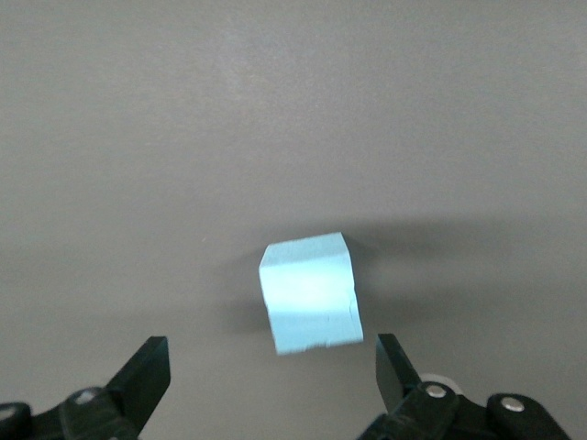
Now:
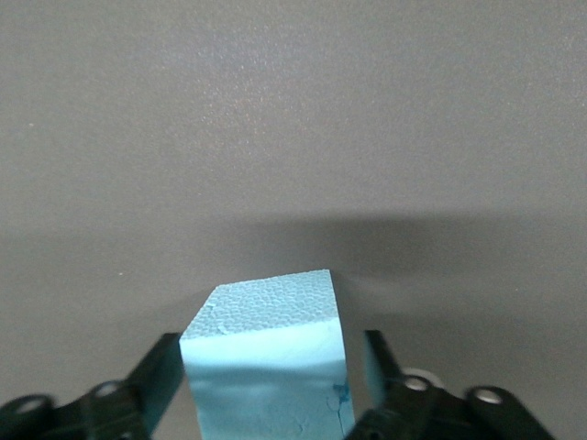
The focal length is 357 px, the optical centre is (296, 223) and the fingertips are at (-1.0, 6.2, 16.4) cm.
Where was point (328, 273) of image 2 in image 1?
[340, 234]
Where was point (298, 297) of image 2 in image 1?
[323, 246]
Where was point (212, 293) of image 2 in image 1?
[269, 249]
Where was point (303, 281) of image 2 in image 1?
[324, 240]
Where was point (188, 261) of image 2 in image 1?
[249, 230]
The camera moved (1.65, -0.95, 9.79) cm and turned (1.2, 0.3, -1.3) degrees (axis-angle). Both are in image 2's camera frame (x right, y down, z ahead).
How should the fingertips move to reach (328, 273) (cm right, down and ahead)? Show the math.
In image 1: (340, 234)
Lens distortion: small
Without the rotation = (340, 234) rotated by (-1.2, -0.3, 1.3) degrees = (338, 242)
Parallax in y = 242 − 273 = -31 px
Pixels from centre = 242 − 223 = 19 px
Depth = (focal length × move down − pixels from centre × move ahead) ÷ parallax = (357 × (-0.95) − 19 × 9.79) ÷ (-31) = (-339.15 − 186.01) ÷ (-31) = -525.16 ÷ (-31) = 16.9 cm
Right of the camera = (x − centre x) × depth ÷ focal length = (328 − 296) × 16.9 ÷ 357 = 1.5 cm
Down from the camera = (y − centre y) × depth ÷ focal length = (273 − 223) × 16.9 ÷ 357 = 2.4 cm
Offset = (right, down, depth) − fingertips = (1.5, 2.4, 16.9) − (-1.0, 6.2, 16.4) = (2.5, -3.8, 0.5) cm
Between the fingers? no
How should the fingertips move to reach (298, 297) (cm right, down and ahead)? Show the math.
In image 1: (323, 246)
Lens distortion: small
Without the rotation = (323, 246) rotated by (-1.2, -0.3, 1.3) degrees = (321, 254)
Parallax in y = 254 − 297 = -43 px
Pixels from centre = 254 − 223 = 31 px
Depth = (focal length × move down − pixels from centre × move ahead) ÷ parallax = (357 × (-0.95) − 31 × 9.79) ÷ (-43) = (-339.15 − 303.49) ÷ (-43) = -642.64 ÷ (-43) = 14.9 cm
Right of the camera = (x − centre x) × depth ÷ focal length = (298 − 296) × 14.9 ÷ 357 = 0.1 cm
Down from the camera = (y − centre y) × depth ÷ focal length = (297 − 223) × 14.9 ÷ 357 = 3.1 cm
Offset = (right, down, depth) − fingertips = (0.1, 3.1, 14.9) − (-1.0, 6.2, 16.4) = (1.1, -3.1, -1.5) cm
Between the fingers? no
